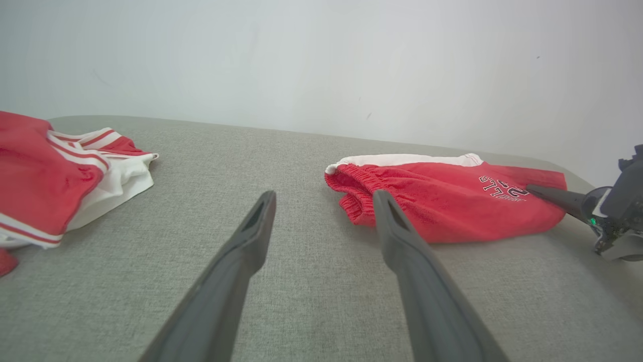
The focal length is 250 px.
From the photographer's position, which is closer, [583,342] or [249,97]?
[583,342]

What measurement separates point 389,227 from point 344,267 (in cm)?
13.3

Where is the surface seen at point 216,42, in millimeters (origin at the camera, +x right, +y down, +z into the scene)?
(-215, -303, 478)

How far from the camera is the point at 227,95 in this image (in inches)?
21.13

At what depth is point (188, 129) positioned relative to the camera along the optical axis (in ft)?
1.257

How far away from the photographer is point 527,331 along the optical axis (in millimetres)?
196

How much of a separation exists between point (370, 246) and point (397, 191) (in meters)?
0.063

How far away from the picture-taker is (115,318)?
0.507 feet

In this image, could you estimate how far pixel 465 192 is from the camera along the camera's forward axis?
265 mm

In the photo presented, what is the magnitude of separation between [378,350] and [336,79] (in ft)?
1.719

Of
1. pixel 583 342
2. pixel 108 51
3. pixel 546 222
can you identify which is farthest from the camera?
pixel 108 51

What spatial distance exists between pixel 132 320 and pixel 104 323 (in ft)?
0.056

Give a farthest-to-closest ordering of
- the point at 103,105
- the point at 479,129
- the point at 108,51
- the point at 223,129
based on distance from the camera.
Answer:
the point at 479,129
the point at 103,105
the point at 108,51
the point at 223,129

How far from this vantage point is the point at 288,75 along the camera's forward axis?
0.528 meters

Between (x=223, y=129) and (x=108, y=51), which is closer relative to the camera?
(x=223, y=129)

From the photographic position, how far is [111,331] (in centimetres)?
14.9

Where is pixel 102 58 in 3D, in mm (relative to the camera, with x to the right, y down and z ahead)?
(-449, -274, 468)

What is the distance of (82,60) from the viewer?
1.522 feet

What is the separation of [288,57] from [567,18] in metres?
0.638

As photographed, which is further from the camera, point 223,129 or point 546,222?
point 223,129

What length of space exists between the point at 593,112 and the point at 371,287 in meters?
0.914

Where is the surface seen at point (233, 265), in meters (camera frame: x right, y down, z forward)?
(-0.026, 0.021, 0.071)

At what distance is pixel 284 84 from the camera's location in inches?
21.17
